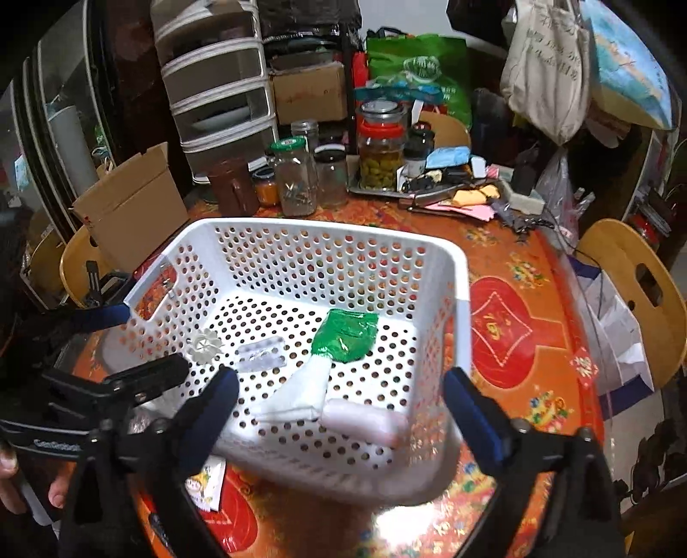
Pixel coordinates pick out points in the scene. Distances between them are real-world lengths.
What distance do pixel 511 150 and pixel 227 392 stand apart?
1067mm

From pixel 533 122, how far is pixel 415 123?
424 mm

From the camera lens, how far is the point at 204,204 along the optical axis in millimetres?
572

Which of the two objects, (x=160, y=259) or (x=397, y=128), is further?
(x=397, y=128)

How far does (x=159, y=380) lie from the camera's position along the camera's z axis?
0.352ft

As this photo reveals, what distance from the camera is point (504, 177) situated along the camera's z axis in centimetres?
50.0

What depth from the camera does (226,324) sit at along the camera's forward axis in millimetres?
318

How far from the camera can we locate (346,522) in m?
0.176

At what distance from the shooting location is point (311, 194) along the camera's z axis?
0.453 meters

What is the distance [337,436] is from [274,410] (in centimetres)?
6.5

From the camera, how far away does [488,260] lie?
0.372 meters

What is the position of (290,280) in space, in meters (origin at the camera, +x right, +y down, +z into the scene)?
(-0.060, -0.018, 0.315)

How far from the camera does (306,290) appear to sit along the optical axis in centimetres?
31.6

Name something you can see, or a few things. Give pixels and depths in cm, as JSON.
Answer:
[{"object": "pale pink soft roll", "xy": [365, 422], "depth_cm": 21.0}, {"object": "white perforated basket", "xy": [317, 234], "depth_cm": 25.6}, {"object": "white soft pouch", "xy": [302, 391], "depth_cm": 22.9}, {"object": "green packet", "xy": [345, 332], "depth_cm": 28.5}, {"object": "yellow-and-white sachet", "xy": [206, 483], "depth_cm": 19.1}, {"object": "silver pleated cup", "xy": [205, 343], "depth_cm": 30.1}]

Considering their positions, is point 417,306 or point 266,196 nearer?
point 417,306

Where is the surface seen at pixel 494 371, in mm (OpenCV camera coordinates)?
(179, 89, 258)

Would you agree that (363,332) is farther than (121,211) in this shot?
No
